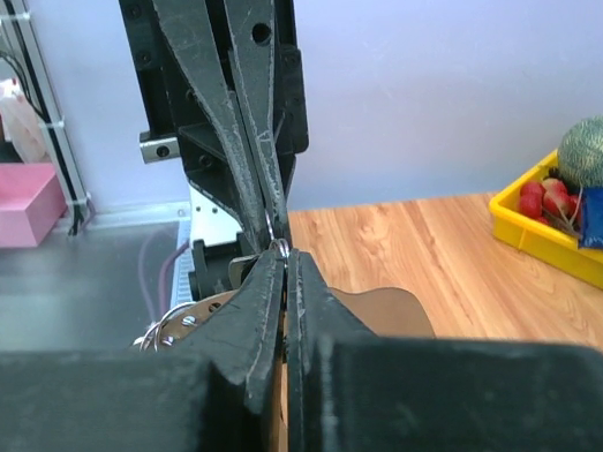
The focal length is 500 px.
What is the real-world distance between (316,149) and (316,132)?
32 millimetres

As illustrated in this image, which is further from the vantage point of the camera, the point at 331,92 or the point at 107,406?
the point at 331,92

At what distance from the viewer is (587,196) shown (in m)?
0.70

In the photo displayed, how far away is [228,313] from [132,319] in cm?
59.5

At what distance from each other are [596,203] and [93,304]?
69.7cm

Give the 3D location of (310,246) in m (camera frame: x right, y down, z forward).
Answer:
(0.014, 0.030, 0.758)

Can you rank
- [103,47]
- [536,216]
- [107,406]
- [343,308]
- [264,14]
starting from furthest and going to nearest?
[536,216]
[103,47]
[264,14]
[343,308]
[107,406]

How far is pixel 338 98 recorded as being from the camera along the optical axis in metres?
0.78

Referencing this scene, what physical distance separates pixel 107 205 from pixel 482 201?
24.95 inches

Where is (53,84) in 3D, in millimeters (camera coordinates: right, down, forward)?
(-359, -204, 693)

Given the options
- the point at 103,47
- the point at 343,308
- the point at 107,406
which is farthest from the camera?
the point at 103,47

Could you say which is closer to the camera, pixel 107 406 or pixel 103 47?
pixel 107 406

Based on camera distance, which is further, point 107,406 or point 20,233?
point 20,233

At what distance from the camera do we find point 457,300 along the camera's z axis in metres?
0.67

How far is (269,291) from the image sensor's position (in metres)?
0.11

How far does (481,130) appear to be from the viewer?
85.0 centimetres

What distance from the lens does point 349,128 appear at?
0.81 m

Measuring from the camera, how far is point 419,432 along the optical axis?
32 millimetres

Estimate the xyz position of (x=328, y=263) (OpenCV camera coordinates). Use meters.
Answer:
(0.038, 0.054, 0.729)

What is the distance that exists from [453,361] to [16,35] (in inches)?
29.86

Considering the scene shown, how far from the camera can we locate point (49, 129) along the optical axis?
71.8 cm

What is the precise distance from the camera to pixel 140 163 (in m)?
0.79

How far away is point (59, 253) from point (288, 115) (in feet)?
2.14
